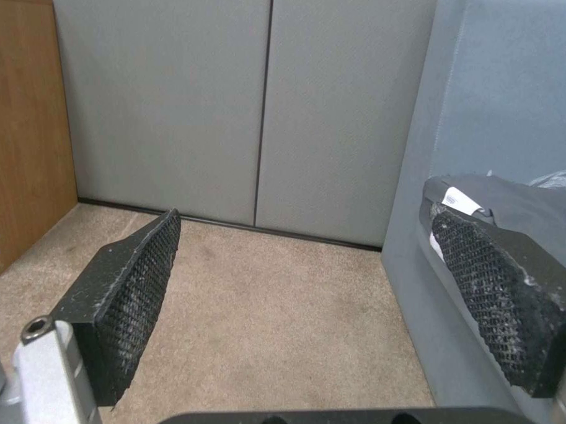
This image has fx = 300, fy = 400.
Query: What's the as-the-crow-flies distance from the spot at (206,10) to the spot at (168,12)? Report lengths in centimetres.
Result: 9.8 cm
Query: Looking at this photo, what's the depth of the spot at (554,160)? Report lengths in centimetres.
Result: 67.5 cm
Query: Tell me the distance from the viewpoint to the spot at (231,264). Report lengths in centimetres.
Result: 82.6 cm
